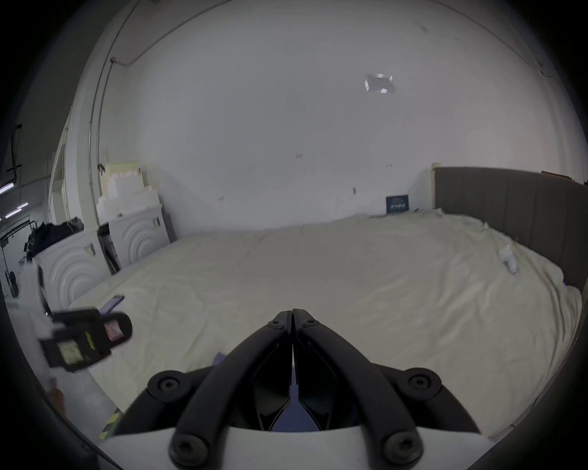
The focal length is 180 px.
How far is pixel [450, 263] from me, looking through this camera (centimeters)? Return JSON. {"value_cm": 39}
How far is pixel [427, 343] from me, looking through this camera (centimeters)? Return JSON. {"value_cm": 21}
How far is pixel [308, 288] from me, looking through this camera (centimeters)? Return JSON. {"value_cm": 45}
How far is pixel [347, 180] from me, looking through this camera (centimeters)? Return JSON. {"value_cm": 110}
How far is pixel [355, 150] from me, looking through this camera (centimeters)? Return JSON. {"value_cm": 103}
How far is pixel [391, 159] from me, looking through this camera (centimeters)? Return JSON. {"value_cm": 100}
